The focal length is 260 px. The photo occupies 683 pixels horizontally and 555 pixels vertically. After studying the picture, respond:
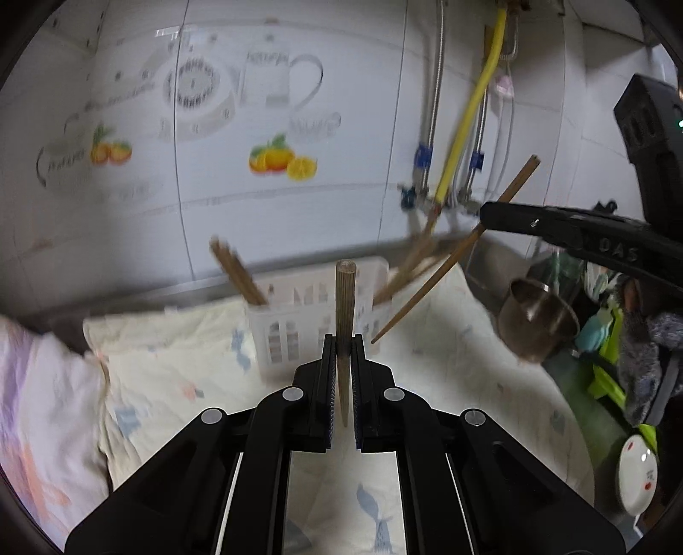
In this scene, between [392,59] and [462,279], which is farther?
[462,279]

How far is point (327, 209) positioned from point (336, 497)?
404 millimetres

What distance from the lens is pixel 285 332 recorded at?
0.978 feet

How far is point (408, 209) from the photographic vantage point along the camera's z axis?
492 millimetres

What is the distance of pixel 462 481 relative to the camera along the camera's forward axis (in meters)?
0.051

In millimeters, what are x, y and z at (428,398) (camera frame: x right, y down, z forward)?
(124, 179, 343)

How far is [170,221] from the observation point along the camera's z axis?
0.297 metres

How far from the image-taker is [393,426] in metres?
0.070

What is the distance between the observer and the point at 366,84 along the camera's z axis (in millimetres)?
319

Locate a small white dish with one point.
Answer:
(637, 474)

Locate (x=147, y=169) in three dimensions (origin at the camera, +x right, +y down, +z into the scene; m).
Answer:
(-0.250, -0.135, 0.245)

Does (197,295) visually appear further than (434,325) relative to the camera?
No

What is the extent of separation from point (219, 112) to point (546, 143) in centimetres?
61.5

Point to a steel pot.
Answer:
(537,320)

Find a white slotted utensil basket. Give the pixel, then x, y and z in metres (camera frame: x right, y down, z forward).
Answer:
(294,325), at (-0.057, 0.057, 0.296)

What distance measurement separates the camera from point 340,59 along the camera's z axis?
0.917 ft

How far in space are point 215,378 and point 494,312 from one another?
1.875 ft

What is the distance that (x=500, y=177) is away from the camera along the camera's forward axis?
1.694 feet

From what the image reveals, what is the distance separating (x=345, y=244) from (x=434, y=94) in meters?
0.306

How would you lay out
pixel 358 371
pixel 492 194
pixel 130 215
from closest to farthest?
pixel 358 371, pixel 130 215, pixel 492 194

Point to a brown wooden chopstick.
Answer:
[344, 308]

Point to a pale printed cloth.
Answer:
(179, 354)
